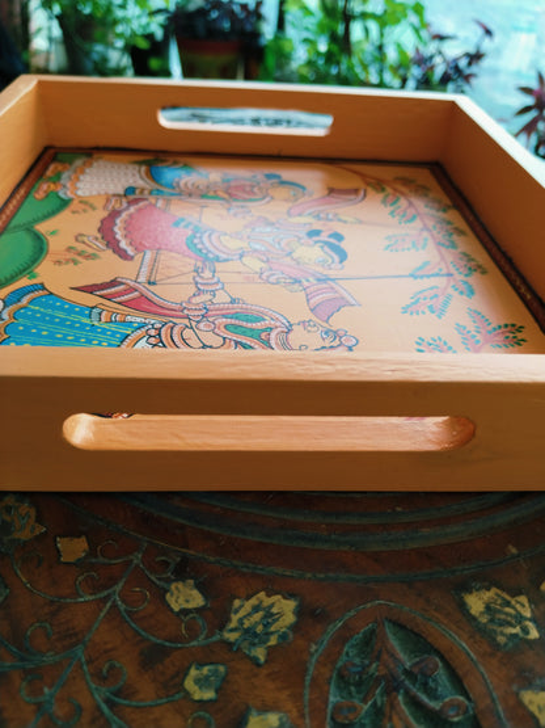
(1) Depth of the tray handle cutout at (267, 433) from the viewer?
A. 30.6 cm
B. 45.1 cm
Solution: A
(2) Depth of the point at (431, 484) from the viewer?
A. 31.1 cm
B. 67.4 cm
C. 45.8 cm
D. 21.2 cm
Solution: A
(3) Depth of the tray side panel at (146, 101) from the viewer?
A. 48.3 cm
B. 27.5 cm
Solution: A
